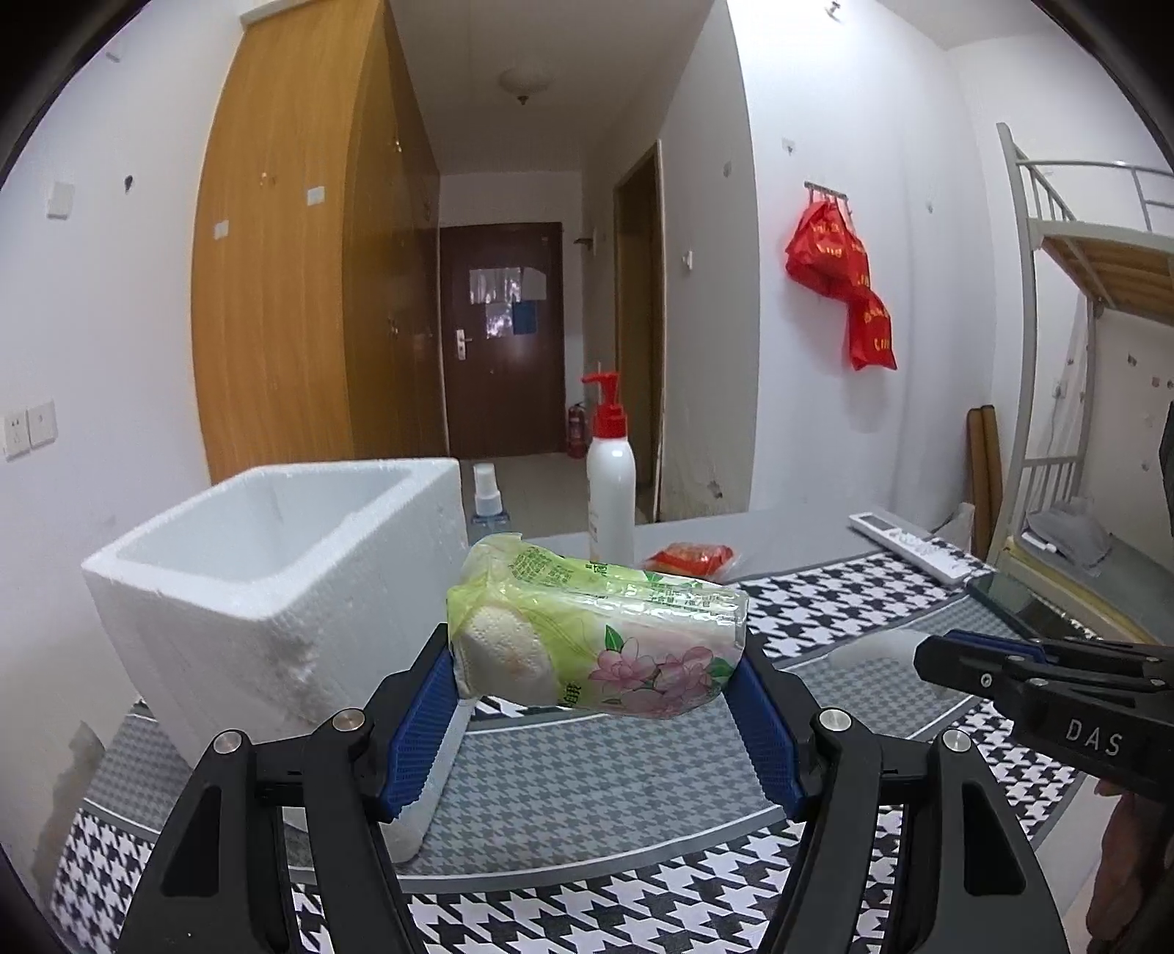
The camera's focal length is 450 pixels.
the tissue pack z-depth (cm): 10.2
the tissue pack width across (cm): 3.7
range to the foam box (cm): 26.0
